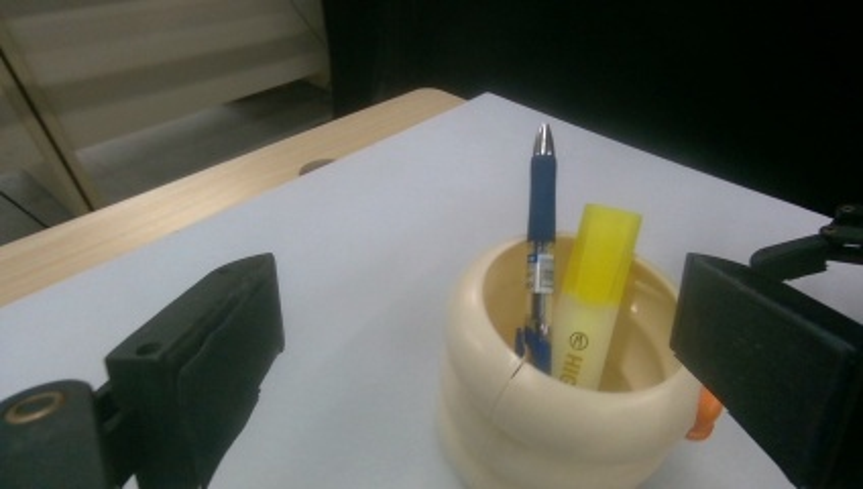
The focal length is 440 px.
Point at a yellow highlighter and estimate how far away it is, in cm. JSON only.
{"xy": [603, 249], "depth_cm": 18.1}
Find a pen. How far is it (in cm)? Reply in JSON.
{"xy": [532, 337], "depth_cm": 18.4}
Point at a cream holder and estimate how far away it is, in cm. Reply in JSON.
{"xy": [538, 432], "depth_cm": 14.8}
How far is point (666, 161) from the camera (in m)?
0.456
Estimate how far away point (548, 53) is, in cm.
94.1
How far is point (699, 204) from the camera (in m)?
0.400
